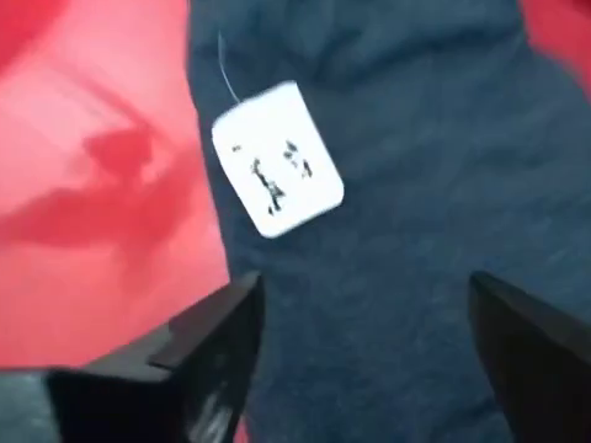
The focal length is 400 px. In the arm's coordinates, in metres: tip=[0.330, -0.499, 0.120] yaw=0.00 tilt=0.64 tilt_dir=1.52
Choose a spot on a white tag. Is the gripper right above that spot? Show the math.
White tag: pixel (278, 161)
Going straight down, the gripper lands at: (350, 304)
Gap right in the image ≈ -0.027 m
Gap up in the image ≈ 0.050 m
Image right, in the arm's axes = (cos(yaw), sin(yaw)) = (cos(0.00), sin(0.00)) = (1.000, 0.000)
Image up, in the arm's axes = (-sin(yaw), cos(yaw)) = (0.000, 1.000)
Move = gap right × image right + gap up × image up = -0.027 × (1.000, 0.000) + 0.050 × (0.000, 1.000) = (-0.027, 0.050) m
New position = tip + move = (0.330, -0.499) + (-0.027, 0.050) = (0.303, -0.449) m
Distance to move = √((-0.027)² + 0.050²) = 0.057 m
Lined up (within 0.02 m)? 0.057 ≥ 0.02, so no
